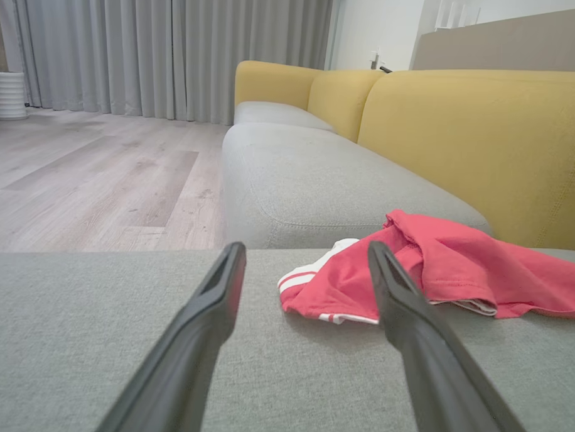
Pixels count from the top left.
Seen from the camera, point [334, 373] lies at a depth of 204 mm.
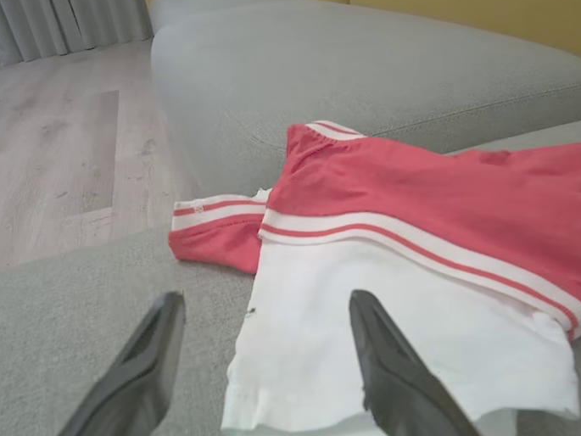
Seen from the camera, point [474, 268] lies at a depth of 183 mm.
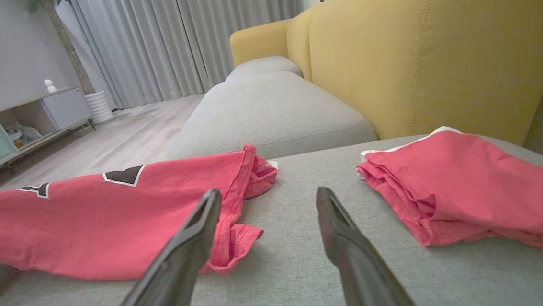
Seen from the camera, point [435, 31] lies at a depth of 437 mm.
